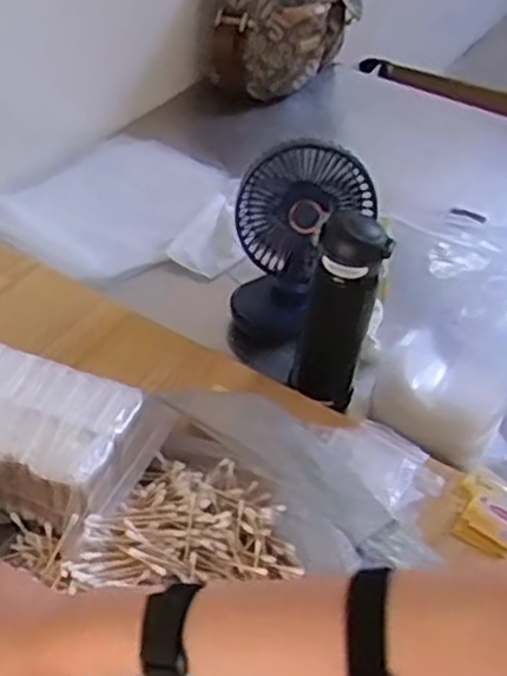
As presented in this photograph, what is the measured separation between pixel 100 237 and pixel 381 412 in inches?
16.97

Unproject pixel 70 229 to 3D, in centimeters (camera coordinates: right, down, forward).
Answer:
(-23.5, -13.8, 103.3)

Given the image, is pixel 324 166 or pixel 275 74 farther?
pixel 275 74

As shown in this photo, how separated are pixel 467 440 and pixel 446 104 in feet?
2.751

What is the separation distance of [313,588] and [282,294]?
54.3 centimetres

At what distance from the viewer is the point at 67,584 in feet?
1.855

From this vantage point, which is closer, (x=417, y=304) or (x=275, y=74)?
(x=417, y=304)

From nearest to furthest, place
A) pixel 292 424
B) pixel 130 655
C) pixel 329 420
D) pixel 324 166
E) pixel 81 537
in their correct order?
pixel 130 655, pixel 81 537, pixel 292 424, pixel 329 420, pixel 324 166

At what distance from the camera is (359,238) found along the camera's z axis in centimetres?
73.6

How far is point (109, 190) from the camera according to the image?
1.121 m

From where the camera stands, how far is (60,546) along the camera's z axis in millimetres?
601

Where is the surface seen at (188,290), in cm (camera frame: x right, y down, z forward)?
(-8.2, -5.8, 100.4)

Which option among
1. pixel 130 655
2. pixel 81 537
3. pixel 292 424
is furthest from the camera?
pixel 292 424

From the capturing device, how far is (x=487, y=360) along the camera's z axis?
835 millimetres

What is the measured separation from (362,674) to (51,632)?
0.602 feet

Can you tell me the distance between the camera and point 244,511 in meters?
0.647

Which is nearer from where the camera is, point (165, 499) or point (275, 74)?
point (165, 499)

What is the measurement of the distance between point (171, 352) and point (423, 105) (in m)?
0.822

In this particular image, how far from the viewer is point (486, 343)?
0.824 m

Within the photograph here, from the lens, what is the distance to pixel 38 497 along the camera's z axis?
0.614m

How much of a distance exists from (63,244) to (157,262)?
0.120 metres

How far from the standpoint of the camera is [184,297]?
999 millimetres

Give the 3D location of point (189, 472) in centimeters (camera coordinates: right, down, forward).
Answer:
(-5.3, 11.2, 66.0)
